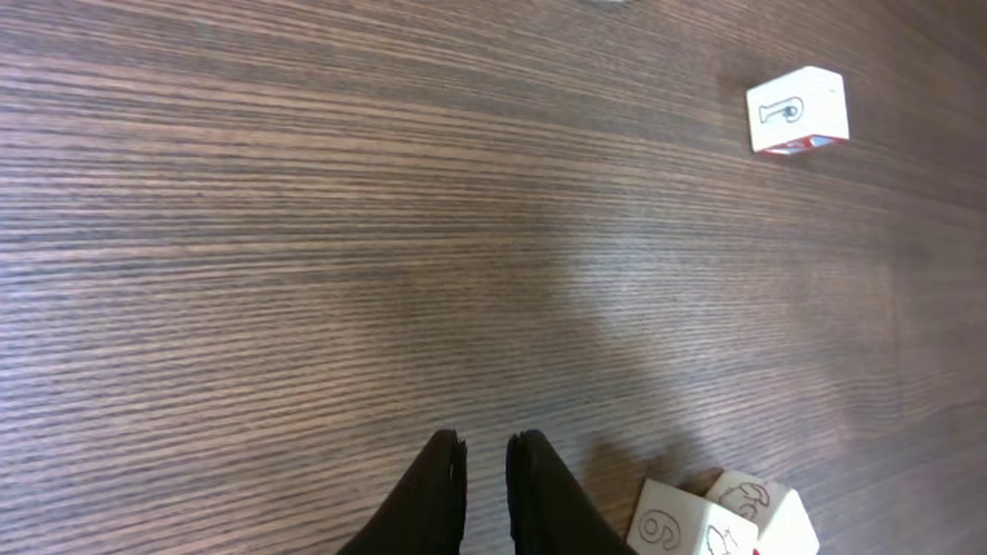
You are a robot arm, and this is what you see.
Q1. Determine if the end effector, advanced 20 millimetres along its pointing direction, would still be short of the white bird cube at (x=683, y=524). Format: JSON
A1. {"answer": true}

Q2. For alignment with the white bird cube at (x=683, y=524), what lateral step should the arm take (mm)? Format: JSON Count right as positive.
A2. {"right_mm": 64}

